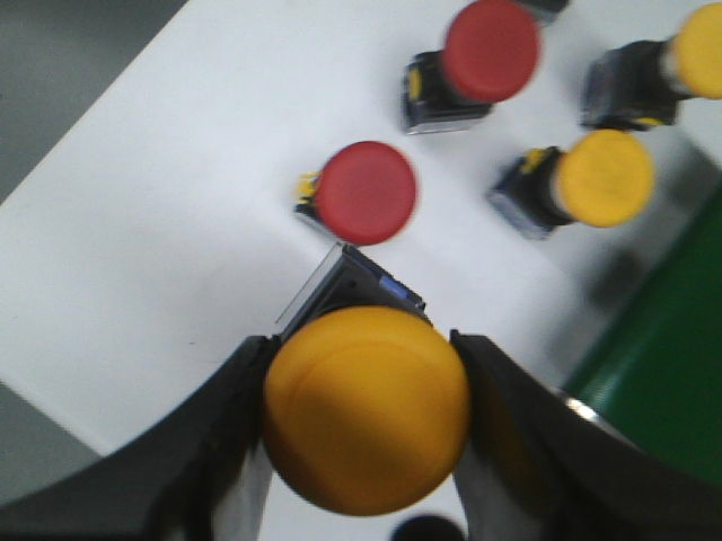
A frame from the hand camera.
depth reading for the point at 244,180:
264mm
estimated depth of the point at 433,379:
100mm
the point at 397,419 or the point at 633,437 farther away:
The point at 633,437
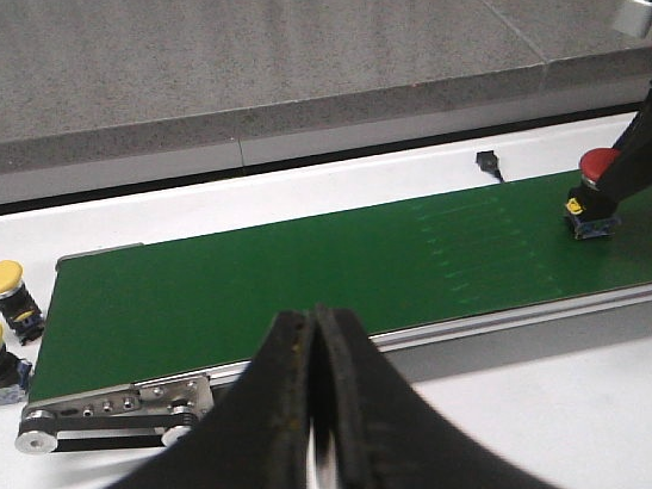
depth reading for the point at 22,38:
842mm
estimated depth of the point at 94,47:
802mm
